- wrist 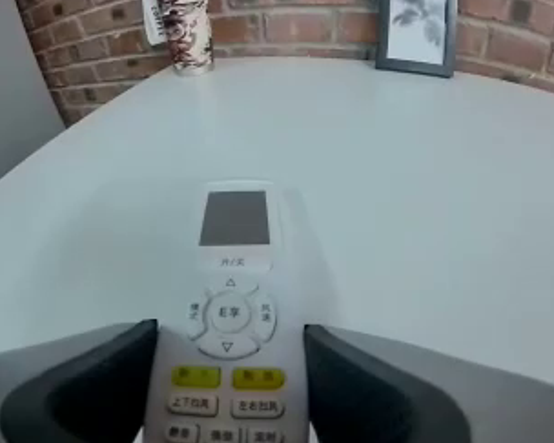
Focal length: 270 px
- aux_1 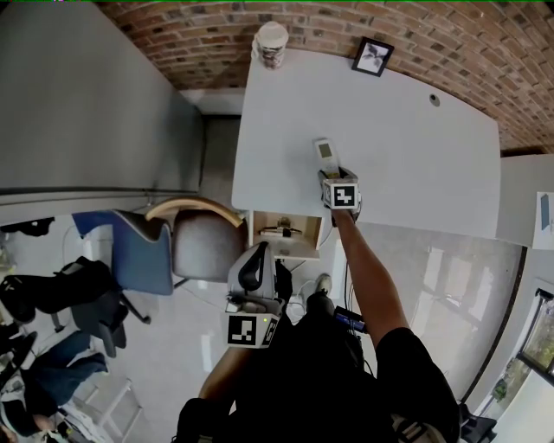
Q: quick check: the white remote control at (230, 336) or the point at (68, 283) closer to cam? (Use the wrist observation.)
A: the white remote control at (230, 336)
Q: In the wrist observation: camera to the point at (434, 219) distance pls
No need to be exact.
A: 0.16 metres
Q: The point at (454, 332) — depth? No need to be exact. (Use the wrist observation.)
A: 0.11 metres
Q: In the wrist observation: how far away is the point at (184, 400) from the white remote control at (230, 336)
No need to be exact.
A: 0.02 metres
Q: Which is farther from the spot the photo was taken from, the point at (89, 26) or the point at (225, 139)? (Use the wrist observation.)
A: the point at (89, 26)
